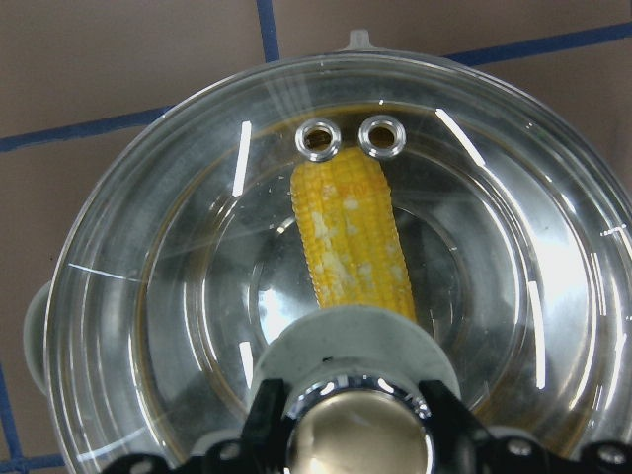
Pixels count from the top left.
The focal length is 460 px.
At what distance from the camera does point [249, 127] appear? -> around 19.6 cm
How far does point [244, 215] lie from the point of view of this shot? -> around 24.5 cm
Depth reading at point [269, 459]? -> around 12.4 cm
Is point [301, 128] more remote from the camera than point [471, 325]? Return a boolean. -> false
